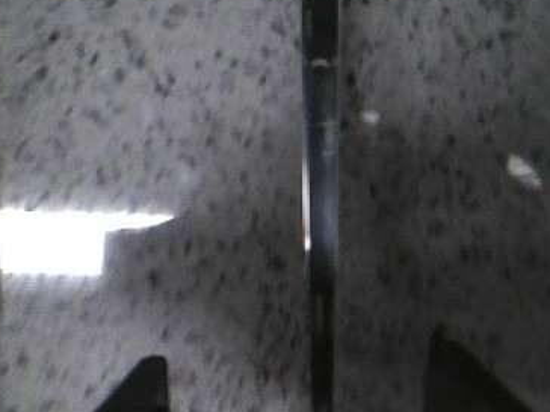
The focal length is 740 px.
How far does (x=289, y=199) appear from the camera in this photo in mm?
145

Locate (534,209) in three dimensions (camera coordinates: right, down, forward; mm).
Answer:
(49, 1, 141)

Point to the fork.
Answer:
[321,311]

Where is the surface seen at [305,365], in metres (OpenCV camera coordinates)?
(0.006, 0.032, 0.151)

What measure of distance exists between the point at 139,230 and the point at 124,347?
0.025m

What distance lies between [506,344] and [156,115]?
3.23 inches

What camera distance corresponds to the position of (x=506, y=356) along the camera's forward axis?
0.147 metres

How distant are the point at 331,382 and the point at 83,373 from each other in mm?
51

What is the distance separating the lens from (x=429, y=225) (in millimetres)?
144

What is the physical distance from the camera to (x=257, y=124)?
14.3 cm

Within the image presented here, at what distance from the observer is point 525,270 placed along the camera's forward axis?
144mm

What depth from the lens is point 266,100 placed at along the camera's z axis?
0.142 meters

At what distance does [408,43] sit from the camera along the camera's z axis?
0.137 m

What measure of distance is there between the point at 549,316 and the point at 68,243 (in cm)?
9.6

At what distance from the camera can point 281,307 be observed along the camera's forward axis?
149mm
